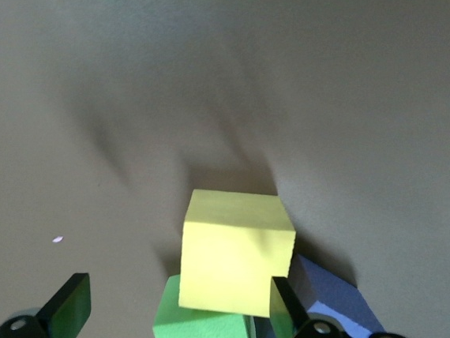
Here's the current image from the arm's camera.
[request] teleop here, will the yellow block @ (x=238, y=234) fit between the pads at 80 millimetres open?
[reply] yes
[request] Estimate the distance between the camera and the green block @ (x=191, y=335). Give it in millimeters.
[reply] 200
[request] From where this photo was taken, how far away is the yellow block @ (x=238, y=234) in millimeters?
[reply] 177
